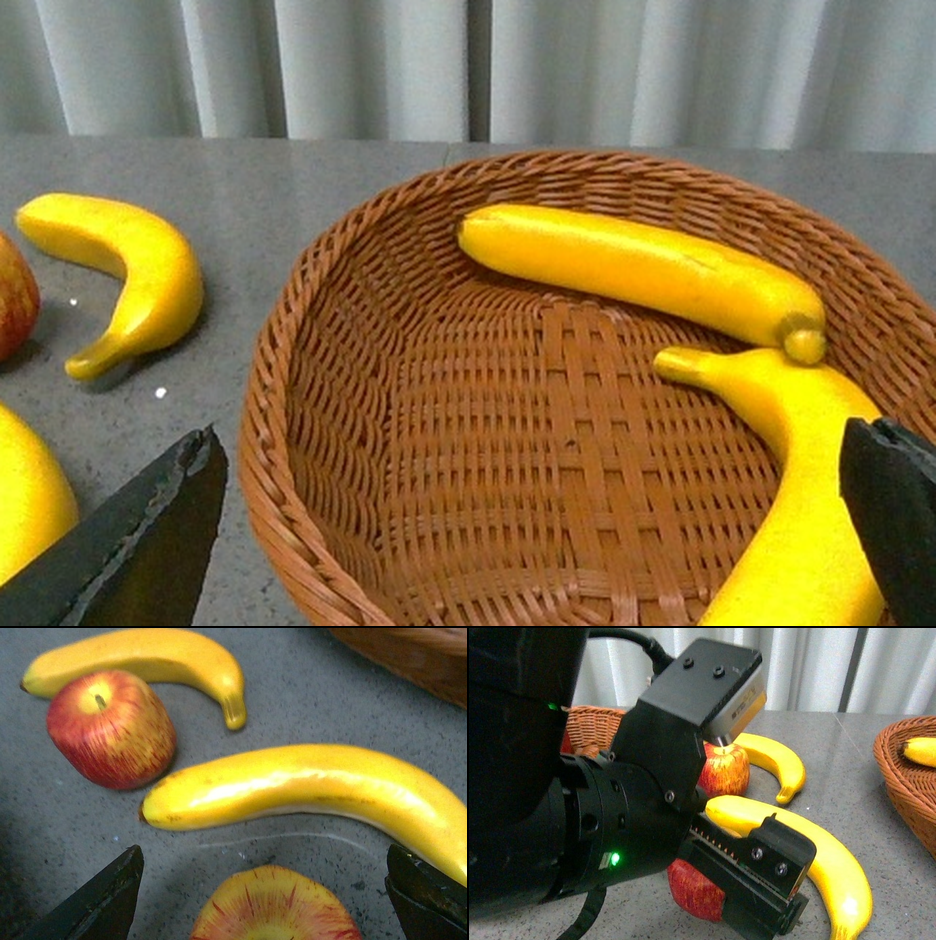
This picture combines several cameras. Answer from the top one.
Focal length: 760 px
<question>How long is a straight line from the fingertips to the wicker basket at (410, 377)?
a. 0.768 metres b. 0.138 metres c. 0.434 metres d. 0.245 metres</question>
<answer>d</answer>
